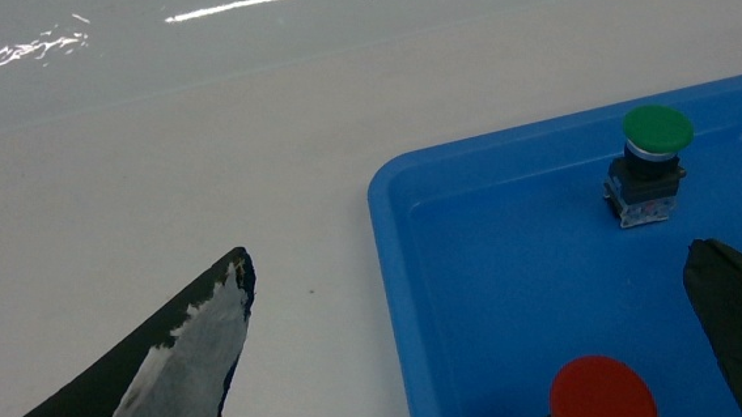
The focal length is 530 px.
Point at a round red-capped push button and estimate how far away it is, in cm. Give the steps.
Location: (601, 400)
Opposite edges: (550, 400), (653, 400)
Span in the image = 653 − 550 = 103 px
Actual span ≈ 3.7 cm
Distance = focal length × actual span / span in the image = 530 × 3.7 / 103 = 19.0 cm
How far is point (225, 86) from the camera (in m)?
0.513
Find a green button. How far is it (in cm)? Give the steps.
Location: (656, 128)
Opposite edges: (623, 129), (692, 129)
Span in the image = 692 − 623 = 69 px
Actual span ≈ 3.8 cm
Distance = focal length × actual span / span in the image = 530 × 3.8 / 69 = 29.2 cm
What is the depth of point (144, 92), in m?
0.516
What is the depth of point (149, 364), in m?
0.070
